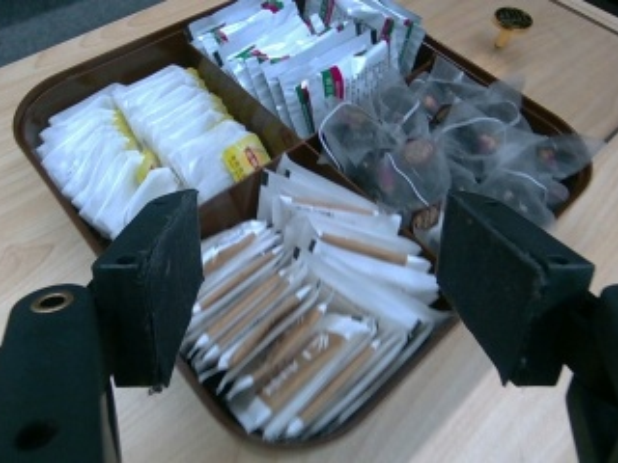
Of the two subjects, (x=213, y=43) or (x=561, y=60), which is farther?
(x=561, y=60)

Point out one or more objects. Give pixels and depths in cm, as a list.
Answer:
- brown tray [37,99]: 23.8 cm

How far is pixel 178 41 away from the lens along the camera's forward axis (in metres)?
0.283

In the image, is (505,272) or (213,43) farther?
(213,43)

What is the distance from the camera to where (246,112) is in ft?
0.901

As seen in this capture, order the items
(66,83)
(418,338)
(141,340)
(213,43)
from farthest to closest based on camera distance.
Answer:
(213,43) → (66,83) → (418,338) → (141,340)

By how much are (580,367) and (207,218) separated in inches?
7.34

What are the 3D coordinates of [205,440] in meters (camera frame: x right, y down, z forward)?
(-0.051, 0.104, 0.206)

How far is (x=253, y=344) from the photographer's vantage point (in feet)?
0.596

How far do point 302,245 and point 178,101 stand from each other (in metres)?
0.136

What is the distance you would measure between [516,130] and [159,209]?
0.225 metres

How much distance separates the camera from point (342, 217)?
219mm

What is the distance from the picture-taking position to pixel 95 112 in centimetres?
25.8

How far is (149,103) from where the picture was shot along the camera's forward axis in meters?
0.267

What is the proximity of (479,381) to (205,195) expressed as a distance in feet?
0.614

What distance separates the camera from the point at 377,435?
214 millimetres

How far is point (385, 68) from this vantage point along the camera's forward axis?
27.7 centimetres

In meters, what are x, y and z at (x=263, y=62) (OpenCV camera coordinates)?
(-0.029, -0.106, 0.261)
